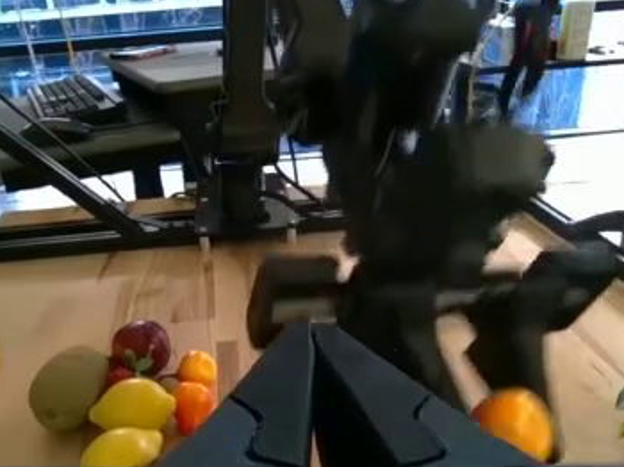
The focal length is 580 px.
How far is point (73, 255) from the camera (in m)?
0.704
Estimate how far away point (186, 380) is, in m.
0.444
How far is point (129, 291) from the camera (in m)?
0.614
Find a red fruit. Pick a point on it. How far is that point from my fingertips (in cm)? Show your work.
Where the fingertips would meet: pixel (318, 341), depth ≈ 10.9 cm
Red fruit: pixel (141, 350), depth ≈ 45.3 cm
Forward = object depth - fingertip depth = 45.3 - 10.9 = 34.4 cm
Right of the fingertips ≈ -10.5 cm
Down from the fingertips ≈ 6.6 cm
Total distance = √(forward² + right² + down²) = √(34.4² + (-10.5)² + 6.6²) = 36.6 cm
